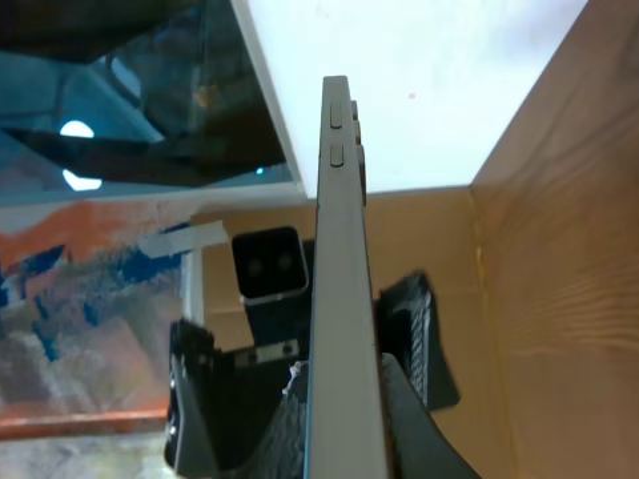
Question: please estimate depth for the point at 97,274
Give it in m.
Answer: 0.851 m, roughly.

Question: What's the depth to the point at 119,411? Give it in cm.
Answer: The point at 119,411 sits about 77.6 cm away.

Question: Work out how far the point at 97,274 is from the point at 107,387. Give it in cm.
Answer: They're about 21.4 cm apart.

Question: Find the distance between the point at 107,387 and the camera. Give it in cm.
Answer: The depth is 78.8 cm.

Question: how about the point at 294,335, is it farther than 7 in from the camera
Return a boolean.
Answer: true

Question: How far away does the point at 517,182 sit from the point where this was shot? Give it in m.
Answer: I'd say 0.665 m.

